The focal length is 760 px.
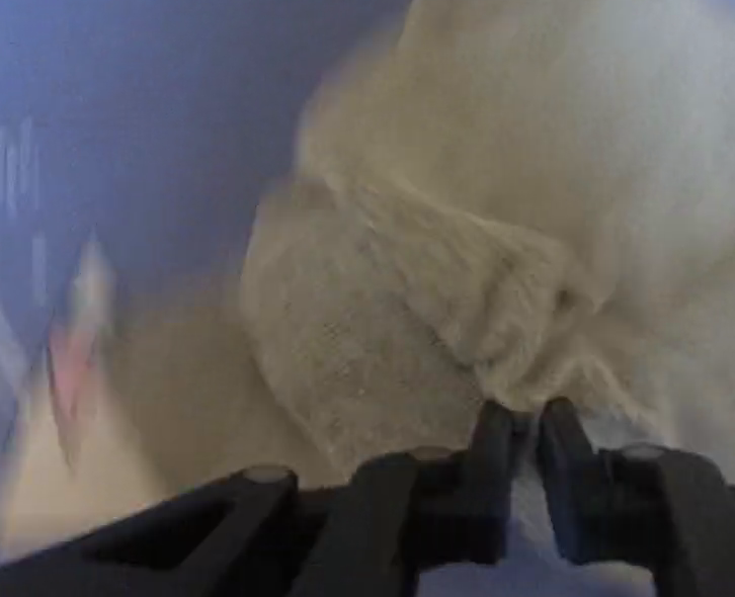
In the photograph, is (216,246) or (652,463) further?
(216,246)

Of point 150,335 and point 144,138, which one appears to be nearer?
point 150,335

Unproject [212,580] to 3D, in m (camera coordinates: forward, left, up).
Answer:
(0.073, 0.017, -0.029)

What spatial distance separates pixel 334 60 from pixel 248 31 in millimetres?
42

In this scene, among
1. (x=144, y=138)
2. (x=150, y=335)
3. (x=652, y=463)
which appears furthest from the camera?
(x=144, y=138)

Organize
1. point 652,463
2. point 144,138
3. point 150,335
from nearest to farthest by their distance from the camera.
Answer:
point 652,463 → point 150,335 → point 144,138

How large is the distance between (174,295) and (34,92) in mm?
121

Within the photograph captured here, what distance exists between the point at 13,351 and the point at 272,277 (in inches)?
3.78

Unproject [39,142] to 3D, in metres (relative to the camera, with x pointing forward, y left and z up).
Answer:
(0.279, 0.134, 0.058)

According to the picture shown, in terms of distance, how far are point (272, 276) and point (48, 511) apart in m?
0.104

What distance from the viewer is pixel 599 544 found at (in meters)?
0.096

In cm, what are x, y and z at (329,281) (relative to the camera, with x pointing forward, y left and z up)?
(22.6, 1.1, 0.5)

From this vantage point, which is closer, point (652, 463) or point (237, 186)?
point (652, 463)

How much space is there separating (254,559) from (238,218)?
0.192 metres

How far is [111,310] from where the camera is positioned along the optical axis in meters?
0.246

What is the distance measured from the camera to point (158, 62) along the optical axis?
29.8cm

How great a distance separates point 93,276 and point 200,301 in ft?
0.136

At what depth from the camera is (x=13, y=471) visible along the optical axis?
0.219 meters

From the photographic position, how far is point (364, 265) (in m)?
0.224

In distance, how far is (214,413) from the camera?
0.755ft

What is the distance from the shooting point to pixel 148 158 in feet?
0.903

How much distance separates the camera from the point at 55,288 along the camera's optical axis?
0.249m

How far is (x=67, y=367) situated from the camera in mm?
236
